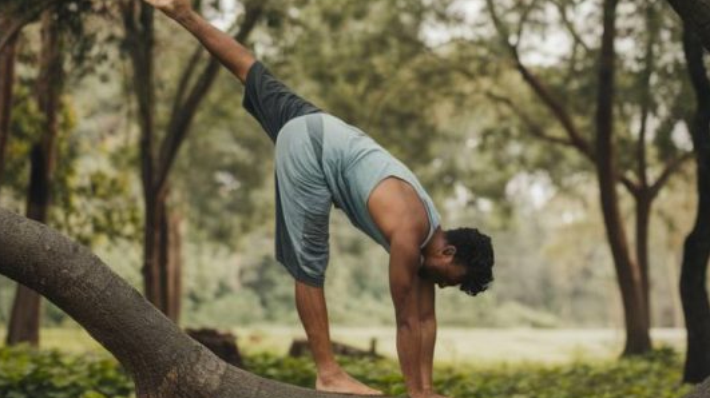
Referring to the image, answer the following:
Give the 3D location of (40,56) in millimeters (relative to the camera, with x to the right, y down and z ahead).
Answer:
(-5075, -2300, 16994)

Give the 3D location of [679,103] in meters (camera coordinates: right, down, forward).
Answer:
(5.40, -1.59, 17.61)

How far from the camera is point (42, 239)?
4642 mm

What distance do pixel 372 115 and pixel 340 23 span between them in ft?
7.66

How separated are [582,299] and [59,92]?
51.1m

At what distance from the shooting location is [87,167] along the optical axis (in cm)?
3053

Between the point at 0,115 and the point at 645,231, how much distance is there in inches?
463

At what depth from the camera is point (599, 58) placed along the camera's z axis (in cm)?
1781

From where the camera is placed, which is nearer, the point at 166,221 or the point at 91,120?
the point at 166,221

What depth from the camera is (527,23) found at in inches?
767

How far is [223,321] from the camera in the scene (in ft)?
146

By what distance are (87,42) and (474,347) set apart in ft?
75.7

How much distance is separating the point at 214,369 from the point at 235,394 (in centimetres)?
15

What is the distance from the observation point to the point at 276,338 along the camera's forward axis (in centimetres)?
3309

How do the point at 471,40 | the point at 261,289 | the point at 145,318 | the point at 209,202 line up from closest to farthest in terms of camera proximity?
the point at 145,318
the point at 471,40
the point at 209,202
the point at 261,289

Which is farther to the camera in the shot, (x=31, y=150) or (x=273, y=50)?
(x=273, y=50)

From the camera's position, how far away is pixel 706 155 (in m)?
11.1

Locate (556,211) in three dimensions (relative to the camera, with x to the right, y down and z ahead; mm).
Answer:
(9906, 625, 51870)

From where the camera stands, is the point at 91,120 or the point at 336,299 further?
the point at 336,299

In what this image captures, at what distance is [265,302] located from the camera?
4719cm

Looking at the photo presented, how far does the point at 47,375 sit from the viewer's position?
8.54 meters

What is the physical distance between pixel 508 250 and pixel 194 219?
3602 cm

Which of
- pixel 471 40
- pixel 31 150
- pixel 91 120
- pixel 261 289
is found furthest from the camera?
pixel 261 289
